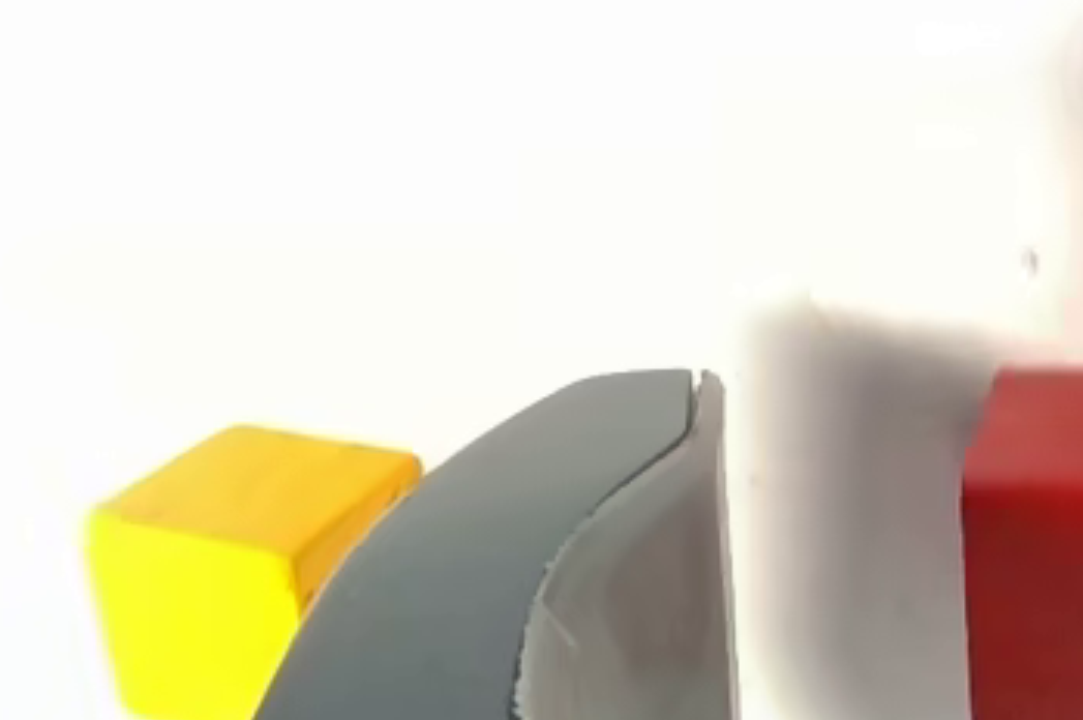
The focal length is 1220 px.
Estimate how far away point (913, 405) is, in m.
0.18
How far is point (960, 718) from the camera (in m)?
0.21
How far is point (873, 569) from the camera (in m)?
0.20
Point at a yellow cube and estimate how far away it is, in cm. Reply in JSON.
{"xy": [215, 550], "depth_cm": 18.6}
